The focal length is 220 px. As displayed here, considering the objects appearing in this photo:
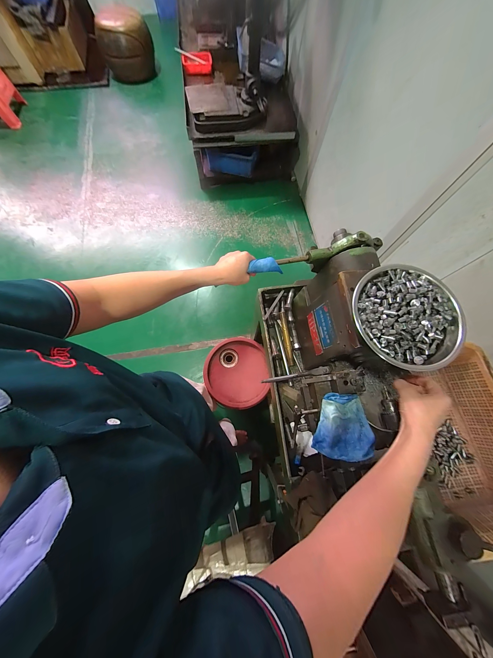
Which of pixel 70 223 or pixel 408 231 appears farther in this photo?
pixel 70 223

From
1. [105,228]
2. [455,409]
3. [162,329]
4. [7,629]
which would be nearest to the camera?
[7,629]

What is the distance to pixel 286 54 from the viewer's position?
149.2cm

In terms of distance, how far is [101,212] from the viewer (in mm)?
1642

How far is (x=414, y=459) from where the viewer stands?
0.914ft

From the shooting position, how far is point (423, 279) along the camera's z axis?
0.353 metres

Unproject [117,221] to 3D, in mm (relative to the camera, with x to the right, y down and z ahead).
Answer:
(-970, -807, 1628)

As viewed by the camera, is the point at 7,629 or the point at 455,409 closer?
the point at 7,629

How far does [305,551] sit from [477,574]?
1137 mm

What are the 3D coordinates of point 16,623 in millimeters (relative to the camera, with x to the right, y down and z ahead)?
(-95, 121, 90)

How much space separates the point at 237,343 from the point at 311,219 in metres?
1.171

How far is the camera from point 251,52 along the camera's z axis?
1.241 meters

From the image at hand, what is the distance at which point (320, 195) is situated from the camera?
149.5 cm

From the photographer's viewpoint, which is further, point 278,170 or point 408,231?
point 278,170

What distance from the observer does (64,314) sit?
0.860 ft

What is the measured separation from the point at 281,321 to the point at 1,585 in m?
0.622

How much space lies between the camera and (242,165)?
155.6 cm

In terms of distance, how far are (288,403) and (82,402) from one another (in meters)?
0.522

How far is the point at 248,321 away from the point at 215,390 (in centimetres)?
59.4

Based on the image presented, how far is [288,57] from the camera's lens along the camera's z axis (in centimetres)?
145.4

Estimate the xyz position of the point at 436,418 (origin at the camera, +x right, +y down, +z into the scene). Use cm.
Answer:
(27.6, 13.0, 31.5)

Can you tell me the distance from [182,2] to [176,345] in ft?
8.387

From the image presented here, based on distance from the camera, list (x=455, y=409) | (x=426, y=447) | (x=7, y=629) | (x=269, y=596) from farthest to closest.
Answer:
(x=455, y=409) > (x=426, y=447) > (x=269, y=596) > (x=7, y=629)
